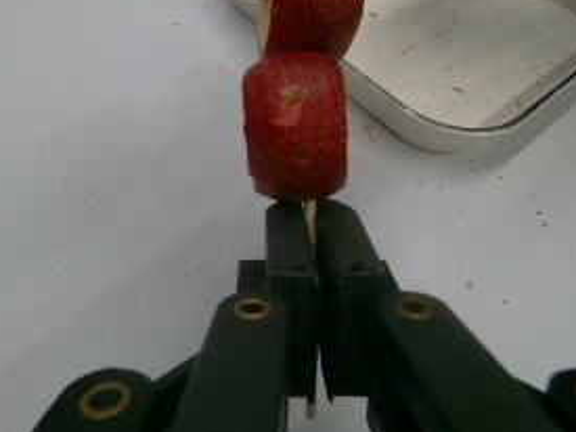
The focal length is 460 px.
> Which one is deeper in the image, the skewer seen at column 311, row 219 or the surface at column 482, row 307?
surface at column 482, row 307
